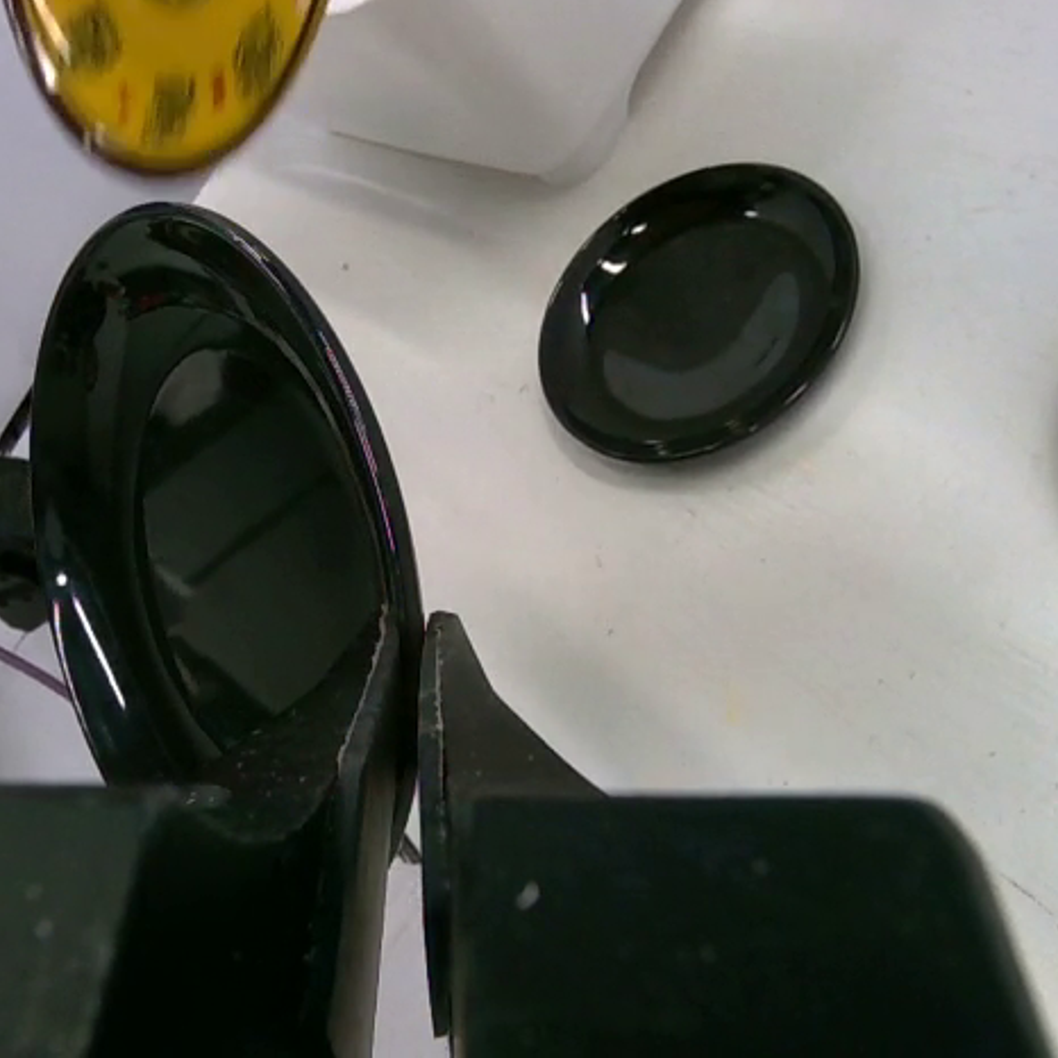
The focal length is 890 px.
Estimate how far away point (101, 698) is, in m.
0.22
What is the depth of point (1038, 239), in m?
0.33
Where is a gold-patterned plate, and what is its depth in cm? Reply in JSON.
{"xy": [164, 64], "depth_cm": 24.8}
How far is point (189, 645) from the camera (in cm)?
22.0
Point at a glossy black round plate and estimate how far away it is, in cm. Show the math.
Pixel: (698, 314)
Edges: (575, 437), (822, 189)
Span in pixels = sqrt((822 - 575)**2 + (437 - 189)**2) = 350 px
True span ~ 14.8 cm
Distance from the camera = focal length * true span / span in pixels = 890 * 14.8 / 350 = 37.6 cm
